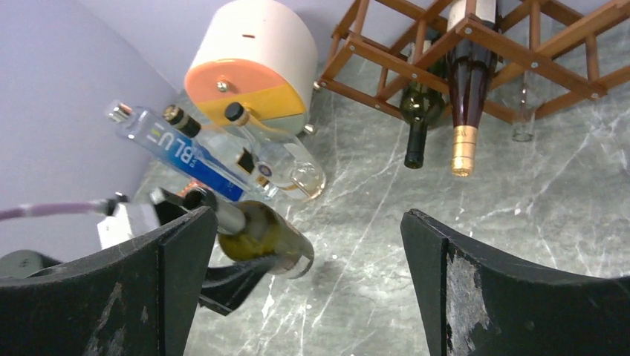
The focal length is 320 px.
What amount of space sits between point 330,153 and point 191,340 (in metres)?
0.454

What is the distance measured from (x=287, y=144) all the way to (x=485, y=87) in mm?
308

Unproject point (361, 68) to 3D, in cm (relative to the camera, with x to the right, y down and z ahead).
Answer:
(9.5, -25.1, 74.9)

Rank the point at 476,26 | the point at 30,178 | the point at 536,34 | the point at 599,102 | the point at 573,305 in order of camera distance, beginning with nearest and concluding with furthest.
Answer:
the point at 573,305 → the point at 476,26 → the point at 536,34 → the point at 599,102 → the point at 30,178

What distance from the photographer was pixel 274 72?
545 millimetres

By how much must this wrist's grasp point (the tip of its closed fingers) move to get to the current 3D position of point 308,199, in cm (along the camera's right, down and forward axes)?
(-1.8, 2.8, 48.7)

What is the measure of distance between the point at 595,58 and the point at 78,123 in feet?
3.397

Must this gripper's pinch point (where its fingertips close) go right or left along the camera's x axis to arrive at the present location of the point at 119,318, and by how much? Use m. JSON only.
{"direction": "left", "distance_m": 0.045}

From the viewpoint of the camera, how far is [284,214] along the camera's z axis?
654 mm

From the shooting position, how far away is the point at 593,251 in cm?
42.6

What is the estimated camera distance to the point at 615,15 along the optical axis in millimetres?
341

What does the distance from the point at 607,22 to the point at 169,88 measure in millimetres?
1049

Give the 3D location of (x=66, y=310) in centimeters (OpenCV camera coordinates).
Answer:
(-5.1, 2.7, 6.3)

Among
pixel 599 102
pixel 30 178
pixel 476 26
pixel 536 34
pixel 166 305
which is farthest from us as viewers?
pixel 30 178

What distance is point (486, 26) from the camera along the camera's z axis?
423 mm

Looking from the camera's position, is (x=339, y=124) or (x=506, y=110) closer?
(x=506, y=110)

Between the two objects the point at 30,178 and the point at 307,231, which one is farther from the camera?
the point at 30,178

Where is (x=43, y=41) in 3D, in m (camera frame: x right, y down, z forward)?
(-0.624, -0.305, 0.718)

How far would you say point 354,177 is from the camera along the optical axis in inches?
24.64

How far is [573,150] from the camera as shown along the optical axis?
19.32 inches

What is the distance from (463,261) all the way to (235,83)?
558 mm

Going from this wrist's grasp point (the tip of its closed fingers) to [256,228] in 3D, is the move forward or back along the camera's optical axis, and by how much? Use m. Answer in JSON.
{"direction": "forward", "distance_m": 0.208}

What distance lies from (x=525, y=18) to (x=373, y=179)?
353mm

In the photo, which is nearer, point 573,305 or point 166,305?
point 573,305

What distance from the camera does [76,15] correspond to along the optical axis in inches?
30.75

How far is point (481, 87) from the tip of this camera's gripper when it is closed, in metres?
0.384

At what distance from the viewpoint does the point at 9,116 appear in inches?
25.96
